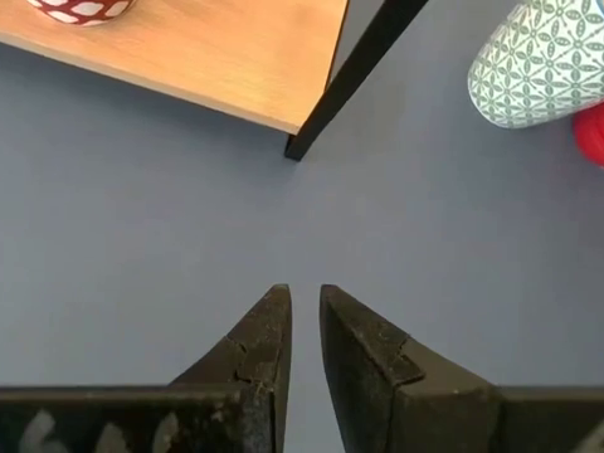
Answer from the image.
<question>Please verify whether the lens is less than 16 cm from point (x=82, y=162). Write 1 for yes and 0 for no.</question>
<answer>0</answer>
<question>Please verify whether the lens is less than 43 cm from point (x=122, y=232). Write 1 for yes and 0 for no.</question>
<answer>1</answer>
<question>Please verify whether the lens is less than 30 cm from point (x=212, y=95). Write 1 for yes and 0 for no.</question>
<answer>1</answer>
